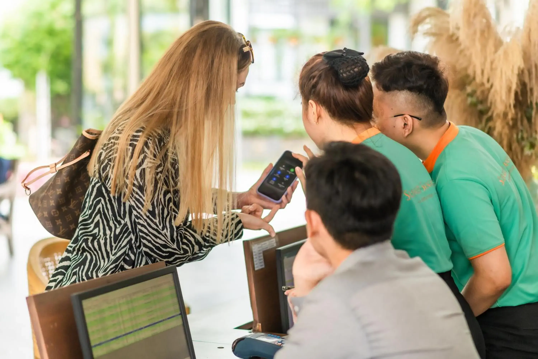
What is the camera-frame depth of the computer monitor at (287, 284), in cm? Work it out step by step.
Edges: (296, 241), (283, 332)
Physical size across the line of sight ≈ 23.7 cm
Size in the image = √((296 − 283)² + (332 − 241)²) = 92 px
Focal length ≈ 1370 px
Distance = focal length × physical size / size in the image = 1370 × 23.7 / 92 = 352.9 cm
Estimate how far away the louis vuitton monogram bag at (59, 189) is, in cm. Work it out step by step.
Edges: (89, 128), (59, 237)
Physical size across the line of sight ≈ 28.5 cm
Size in the image = √((89 − 59)² + (237 − 128)²) = 113 px
Distance = focal length × physical size / size in the image = 1370 × 28.5 / 113 = 345.5 cm
